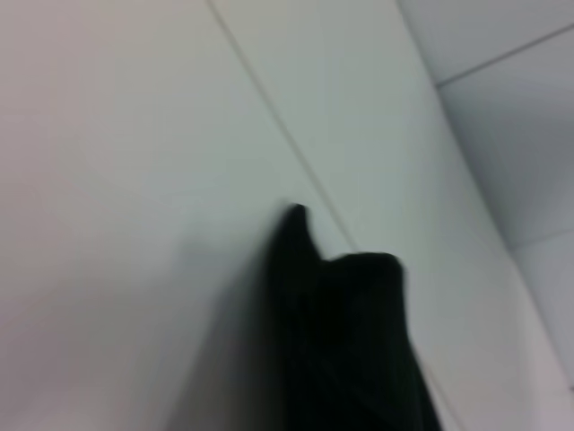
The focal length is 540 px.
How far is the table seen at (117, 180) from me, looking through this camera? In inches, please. about 8.6 inches
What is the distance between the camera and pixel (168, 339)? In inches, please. about 8.6 inches
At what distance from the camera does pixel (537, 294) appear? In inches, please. about 42.1 inches
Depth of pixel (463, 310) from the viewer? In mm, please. about 648 millimetres
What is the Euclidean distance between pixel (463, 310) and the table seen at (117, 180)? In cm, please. about 52.7 centimetres
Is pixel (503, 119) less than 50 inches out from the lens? yes
